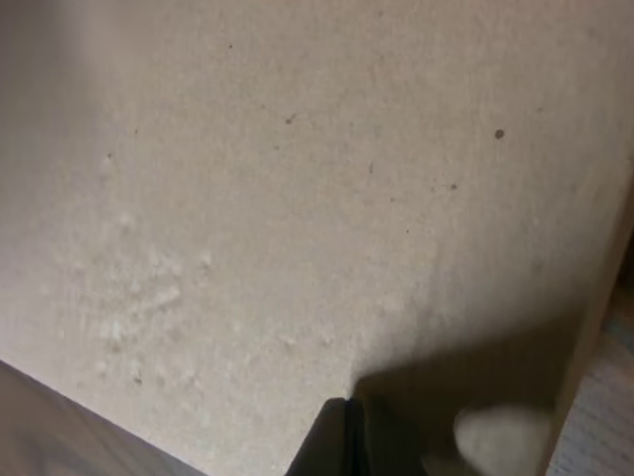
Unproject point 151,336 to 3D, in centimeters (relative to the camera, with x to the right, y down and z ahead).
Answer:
(-3.3, 2.0, 11.1)

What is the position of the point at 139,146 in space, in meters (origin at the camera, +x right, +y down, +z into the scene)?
(-0.035, -0.018, 0.108)

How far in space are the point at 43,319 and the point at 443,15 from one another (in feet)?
0.35

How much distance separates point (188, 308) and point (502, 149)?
6.5 centimetres

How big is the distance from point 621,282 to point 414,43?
11.9 centimetres

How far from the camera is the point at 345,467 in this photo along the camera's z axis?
2.88 inches

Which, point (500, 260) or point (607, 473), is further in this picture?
point (607, 473)

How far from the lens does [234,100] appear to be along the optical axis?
98 millimetres

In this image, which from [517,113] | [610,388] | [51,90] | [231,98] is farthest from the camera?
[610,388]

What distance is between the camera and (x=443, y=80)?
0.270 ft

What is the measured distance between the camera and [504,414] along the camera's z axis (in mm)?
82

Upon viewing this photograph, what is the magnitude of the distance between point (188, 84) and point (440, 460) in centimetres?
8.1

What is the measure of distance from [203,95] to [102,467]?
0.26 metres

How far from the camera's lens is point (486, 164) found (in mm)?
80

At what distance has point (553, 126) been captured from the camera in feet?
0.25

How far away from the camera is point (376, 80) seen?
3.42 inches

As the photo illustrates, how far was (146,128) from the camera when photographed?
0.351 ft

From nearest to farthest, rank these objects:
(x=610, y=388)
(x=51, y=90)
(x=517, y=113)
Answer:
(x=517, y=113)
(x=51, y=90)
(x=610, y=388)

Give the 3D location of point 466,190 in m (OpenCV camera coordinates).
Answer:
(0.024, -0.007, 0.082)

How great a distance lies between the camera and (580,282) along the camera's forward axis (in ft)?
0.25

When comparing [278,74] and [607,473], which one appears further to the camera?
[607,473]

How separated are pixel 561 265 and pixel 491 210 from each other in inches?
0.53
